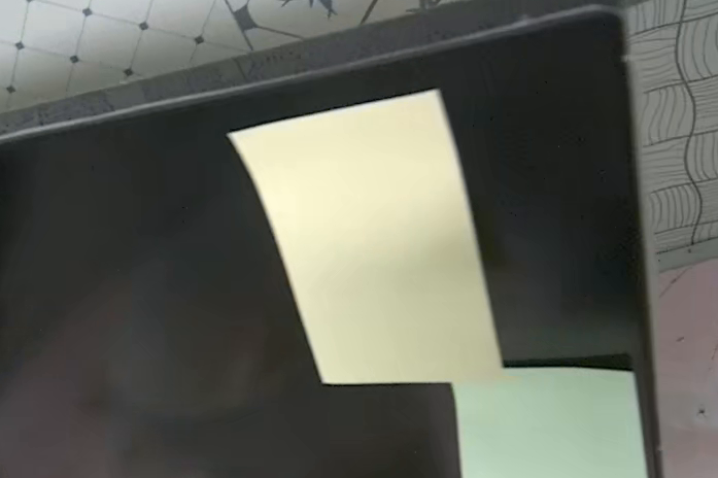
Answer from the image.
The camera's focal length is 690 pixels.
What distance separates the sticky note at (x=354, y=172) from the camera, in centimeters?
about 16.3 cm
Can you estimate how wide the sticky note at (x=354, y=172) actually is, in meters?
about 0.051 m
